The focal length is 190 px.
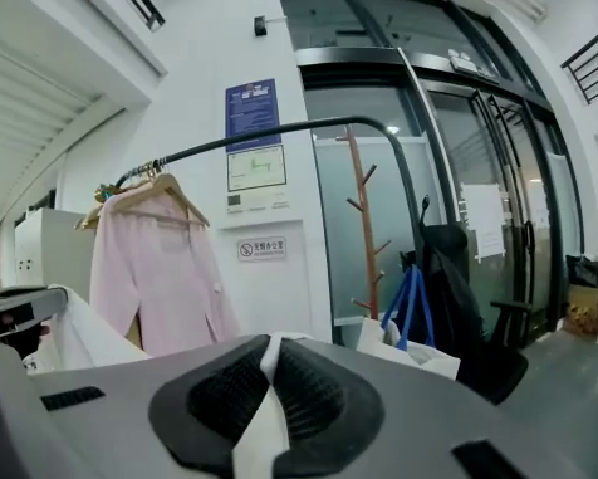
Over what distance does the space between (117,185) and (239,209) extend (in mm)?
561

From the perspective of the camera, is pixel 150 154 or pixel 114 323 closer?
pixel 114 323

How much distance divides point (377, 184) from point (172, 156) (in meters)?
1.218

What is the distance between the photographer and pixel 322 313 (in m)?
0.894

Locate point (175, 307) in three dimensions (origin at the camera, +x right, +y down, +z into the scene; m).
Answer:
(-0.364, 0.206, 0.476)

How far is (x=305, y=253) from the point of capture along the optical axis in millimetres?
902

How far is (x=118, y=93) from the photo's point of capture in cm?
76.7

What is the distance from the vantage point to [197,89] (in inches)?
37.10

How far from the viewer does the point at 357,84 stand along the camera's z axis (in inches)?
53.37

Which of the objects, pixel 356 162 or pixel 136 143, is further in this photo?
pixel 136 143

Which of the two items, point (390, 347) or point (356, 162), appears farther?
point (356, 162)

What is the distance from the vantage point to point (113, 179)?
958 mm

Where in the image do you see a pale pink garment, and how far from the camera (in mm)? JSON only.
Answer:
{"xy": [161, 264], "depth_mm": 450}

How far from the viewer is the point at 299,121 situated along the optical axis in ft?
2.966

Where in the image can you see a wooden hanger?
(161, 189)

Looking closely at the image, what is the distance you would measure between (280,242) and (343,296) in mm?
629

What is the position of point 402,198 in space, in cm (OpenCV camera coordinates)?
(72.9, -28.7, 126.1)

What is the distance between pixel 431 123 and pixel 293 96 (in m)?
1.065

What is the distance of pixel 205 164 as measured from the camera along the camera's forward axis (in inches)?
35.96
